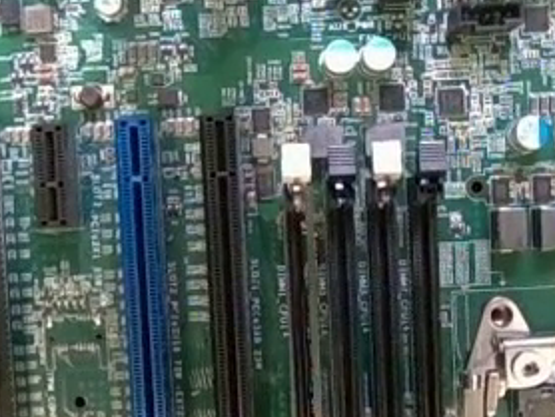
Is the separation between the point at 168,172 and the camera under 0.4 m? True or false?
True
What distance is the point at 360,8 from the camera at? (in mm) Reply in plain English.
Along the camera's viewing axis, the point at 360,8 is 200 mm out.
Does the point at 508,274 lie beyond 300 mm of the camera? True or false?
False
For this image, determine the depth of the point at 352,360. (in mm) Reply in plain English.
The distance from the camera to the point at 352,360 is 194 mm.
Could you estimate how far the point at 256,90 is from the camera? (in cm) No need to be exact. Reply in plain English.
In camera coordinates, the point at 256,90 has a depth of 20 cm.
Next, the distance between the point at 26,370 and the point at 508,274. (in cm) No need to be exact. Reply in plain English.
The straight-line distance between the point at 26,370 and the point at 508,274 is 12 cm.
